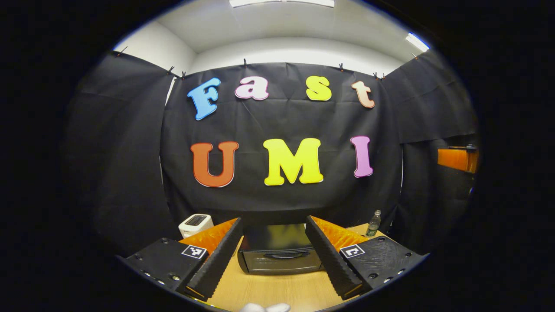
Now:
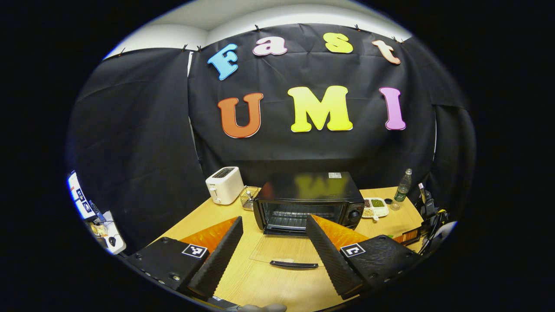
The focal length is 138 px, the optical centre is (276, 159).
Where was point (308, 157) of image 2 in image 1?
[280, 209]
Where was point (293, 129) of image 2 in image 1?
[266, 182]
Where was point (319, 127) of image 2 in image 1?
[291, 181]
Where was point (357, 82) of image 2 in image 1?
[330, 133]
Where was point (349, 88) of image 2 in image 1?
[322, 140]
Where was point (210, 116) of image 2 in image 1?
[182, 159]
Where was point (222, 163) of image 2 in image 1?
[192, 210]
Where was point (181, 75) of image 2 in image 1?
[158, 103]
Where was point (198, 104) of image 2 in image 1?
[172, 142]
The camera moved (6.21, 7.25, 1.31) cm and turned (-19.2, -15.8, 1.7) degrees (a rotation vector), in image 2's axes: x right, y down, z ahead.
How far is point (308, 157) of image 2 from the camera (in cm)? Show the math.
Same point in image 1: (280, 209)
Lens distortion: too large to triangulate
Depth by eye ≈ 75.8 cm
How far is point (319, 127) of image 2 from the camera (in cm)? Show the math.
Same point in image 1: (291, 181)
Lens distortion: too large to triangulate
Depth by eye ≈ 73.1 cm
